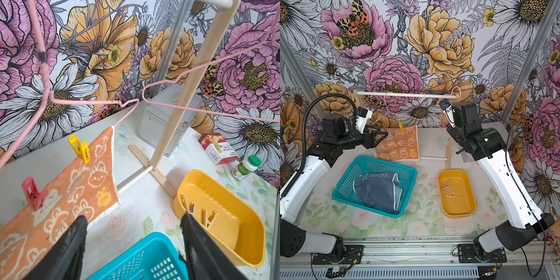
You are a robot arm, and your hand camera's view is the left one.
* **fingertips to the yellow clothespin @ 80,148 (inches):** 6.4
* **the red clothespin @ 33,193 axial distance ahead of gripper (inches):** 2.9
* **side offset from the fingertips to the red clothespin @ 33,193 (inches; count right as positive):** -4.8
